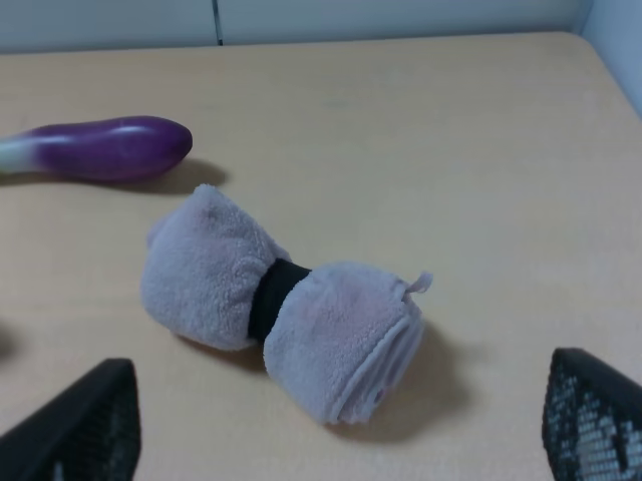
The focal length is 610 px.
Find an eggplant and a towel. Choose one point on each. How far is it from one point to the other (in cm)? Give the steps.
Eggplant: pixel (123, 149), depth ≈ 47.9 cm
Towel: pixel (337, 326), depth ≈ 34.0 cm
Gap across the image ≈ 20.2 cm
Depth gap = 47.9 − 34.0 = 13.9 cm
Total distance = √(gap across the image² + depth gap²) = √(20.2² + 13.9²) = 24.5 cm
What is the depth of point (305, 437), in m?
0.38
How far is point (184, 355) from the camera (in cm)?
42.4
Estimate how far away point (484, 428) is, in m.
0.39
